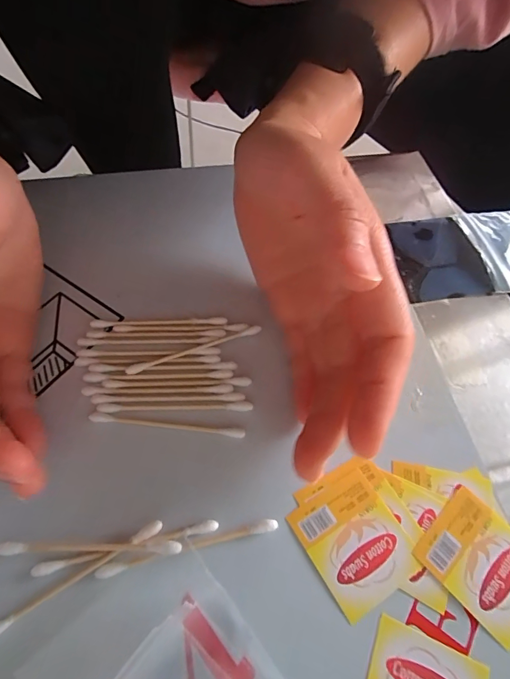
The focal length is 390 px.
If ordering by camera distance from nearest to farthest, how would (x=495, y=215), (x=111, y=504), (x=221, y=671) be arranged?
(x=221, y=671) < (x=111, y=504) < (x=495, y=215)

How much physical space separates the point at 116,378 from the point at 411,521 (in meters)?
0.14

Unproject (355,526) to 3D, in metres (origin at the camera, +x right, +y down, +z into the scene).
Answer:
(0.041, 0.077, 0.165)

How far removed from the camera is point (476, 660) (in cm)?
14.8

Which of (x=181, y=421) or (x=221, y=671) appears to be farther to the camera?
(x=181, y=421)

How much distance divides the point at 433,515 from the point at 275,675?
0.283 feet

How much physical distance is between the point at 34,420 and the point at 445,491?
0.18 m

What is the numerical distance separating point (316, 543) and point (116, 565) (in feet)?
0.26

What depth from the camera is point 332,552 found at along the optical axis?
16.0 cm

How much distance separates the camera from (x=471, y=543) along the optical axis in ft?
0.55

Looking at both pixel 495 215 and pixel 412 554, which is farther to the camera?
pixel 495 215

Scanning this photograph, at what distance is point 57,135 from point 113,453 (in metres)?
0.18

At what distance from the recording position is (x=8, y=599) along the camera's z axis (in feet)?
0.46

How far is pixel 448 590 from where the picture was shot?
0.515 feet

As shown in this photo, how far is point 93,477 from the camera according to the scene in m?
0.17

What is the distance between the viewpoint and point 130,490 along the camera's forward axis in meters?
0.17

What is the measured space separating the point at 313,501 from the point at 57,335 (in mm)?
149

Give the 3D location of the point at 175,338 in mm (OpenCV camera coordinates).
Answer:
(-41, -1, 202)

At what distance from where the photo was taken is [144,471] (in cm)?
17.1

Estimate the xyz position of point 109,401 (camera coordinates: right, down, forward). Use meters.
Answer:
(-0.069, 0.029, 0.182)

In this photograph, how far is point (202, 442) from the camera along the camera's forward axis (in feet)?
0.58

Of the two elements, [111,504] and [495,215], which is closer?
[111,504]

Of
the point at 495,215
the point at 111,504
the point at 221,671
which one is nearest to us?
the point at 221,671
